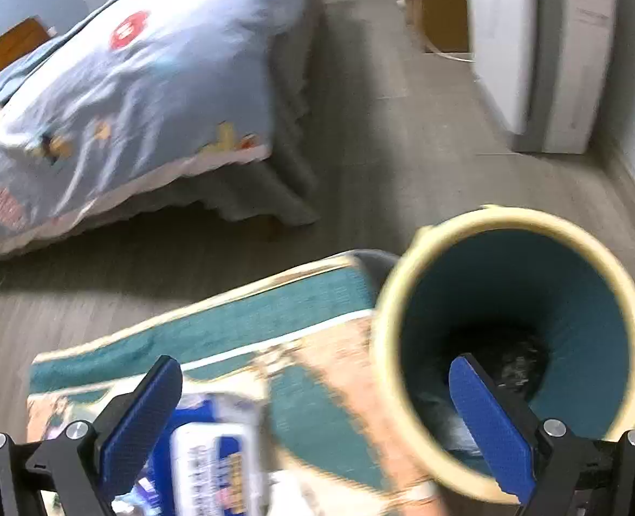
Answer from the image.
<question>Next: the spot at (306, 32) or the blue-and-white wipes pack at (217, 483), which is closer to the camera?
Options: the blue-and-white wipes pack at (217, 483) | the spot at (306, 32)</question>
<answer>the blue-and-white wipes pack at (217, 483)</answer>
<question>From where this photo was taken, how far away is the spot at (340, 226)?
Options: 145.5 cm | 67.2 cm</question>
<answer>67.2 cm</answer>
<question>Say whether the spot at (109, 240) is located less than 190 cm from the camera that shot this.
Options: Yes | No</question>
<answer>Yes</answer>
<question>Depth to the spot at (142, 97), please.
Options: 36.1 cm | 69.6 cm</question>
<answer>36.1 cm</answer>
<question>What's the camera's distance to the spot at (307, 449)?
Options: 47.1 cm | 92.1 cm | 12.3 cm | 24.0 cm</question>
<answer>24.0 cm</answer>
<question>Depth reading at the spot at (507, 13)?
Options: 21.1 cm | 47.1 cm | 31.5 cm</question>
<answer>47.1 cm</answer>
